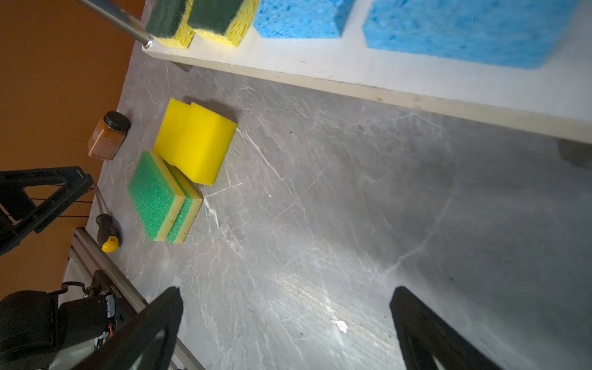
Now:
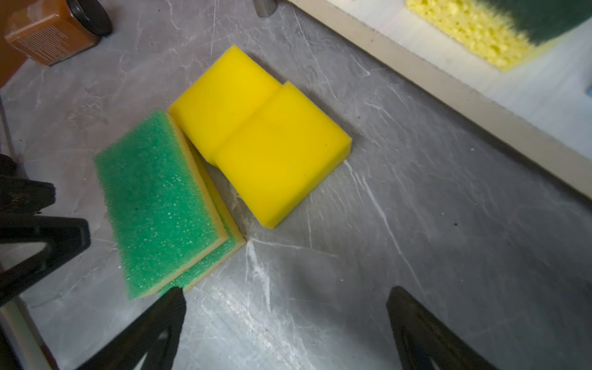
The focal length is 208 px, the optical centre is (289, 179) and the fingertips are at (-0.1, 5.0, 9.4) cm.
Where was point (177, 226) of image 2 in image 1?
[159, 199]
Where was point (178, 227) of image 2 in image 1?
[159, 199]
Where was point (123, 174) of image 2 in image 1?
[137, 188]
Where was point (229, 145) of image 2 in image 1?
[175, 150]
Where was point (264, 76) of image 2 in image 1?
[183, 105]
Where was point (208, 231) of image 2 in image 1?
[171, 195]
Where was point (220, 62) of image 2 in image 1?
[167, 110]
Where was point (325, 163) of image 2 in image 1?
[214, 135]
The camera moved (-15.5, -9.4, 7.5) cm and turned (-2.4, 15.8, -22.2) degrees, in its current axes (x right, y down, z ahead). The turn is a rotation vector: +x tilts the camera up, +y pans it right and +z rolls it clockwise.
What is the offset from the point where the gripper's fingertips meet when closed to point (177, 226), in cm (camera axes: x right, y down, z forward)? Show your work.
Match in image 1: (159, 199)
Lens distortion: small
With the camera's turn undone = (159, 199) rotated by (2.4, -15.8, 22.2) degrees = (65, 118)
Shift in x = 65 - 177 = -112 px
Pixels from centre = 65 - 289 = -224 px
Depth = (focal length * move right - pixels from centre * move ahead) / shift = (208 * (-15.5) - (-224) * 7.5) / (-112) = (-3224 - (-1680)) / (-112) = -1544 / (-112) = 13.8 cm
Right of the camera ~ -7.4 cm
Down from the camera ~ 2.9 cm
From the fingertips = (right, down, depth) - fingertips = (-7.4, 2.9, 13.8) - (-0.1, 5.0, 9.4) = (-7.3, -2.1, 4.4) cm
Would the fingertips close on that exact spot? no
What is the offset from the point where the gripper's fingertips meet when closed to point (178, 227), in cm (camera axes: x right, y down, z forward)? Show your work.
Match in image 1: (159, 199)
Lens distortion: small
With the camera's turn undone = (159, 199) rotated by (2.4, -15.8, 22.2) degrees = (65, 118)
Shift in x = 65 - 178 = -113 px
Pixels from centre = 65 - 289 = -224 px
Depth = (focal length * move right - pixels from centre * move ahead) / shift = (208 * (-15.5) - (-224) * 7.5) / (-113) = (-3224 - (-1680)) / (-113) = -1544 / (-113) = 13.7 cm
Right of the camera ~ -7.3 cm
Down from the camera ~ 3.0 cm
From the fingertips = (right, down, depth) - fingertips = (-7.3, 3.0, 13.7) - (-0.1, 5.0, 9.4) = (-7.2, -2.0, 4.3) cm
Would the fingertips close on that exact spot? no
